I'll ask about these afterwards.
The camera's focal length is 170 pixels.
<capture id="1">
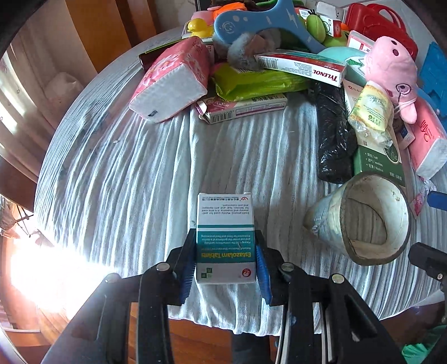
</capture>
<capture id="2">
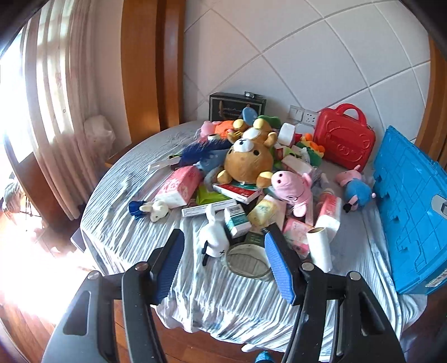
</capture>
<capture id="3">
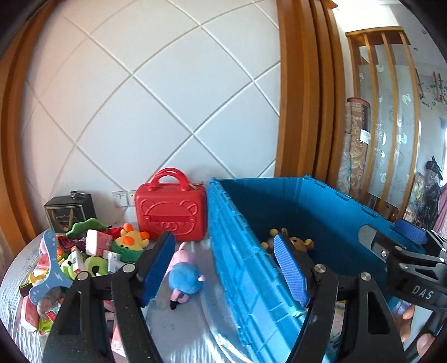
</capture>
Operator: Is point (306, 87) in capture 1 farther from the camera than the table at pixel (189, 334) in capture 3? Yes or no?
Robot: No
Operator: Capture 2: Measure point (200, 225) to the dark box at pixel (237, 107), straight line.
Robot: 617 mm
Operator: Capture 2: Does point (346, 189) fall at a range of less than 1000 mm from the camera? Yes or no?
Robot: Yes
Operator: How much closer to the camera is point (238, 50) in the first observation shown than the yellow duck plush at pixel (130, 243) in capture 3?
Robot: 367 mm
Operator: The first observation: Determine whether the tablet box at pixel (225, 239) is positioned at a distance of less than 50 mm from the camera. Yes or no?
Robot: No
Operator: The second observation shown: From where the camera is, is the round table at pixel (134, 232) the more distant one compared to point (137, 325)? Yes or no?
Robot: Yes
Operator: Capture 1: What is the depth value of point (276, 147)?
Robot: 167 mm
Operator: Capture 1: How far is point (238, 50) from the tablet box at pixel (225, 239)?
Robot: 194 mm
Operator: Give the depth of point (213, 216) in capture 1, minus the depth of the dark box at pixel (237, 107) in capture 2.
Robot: -663 mm
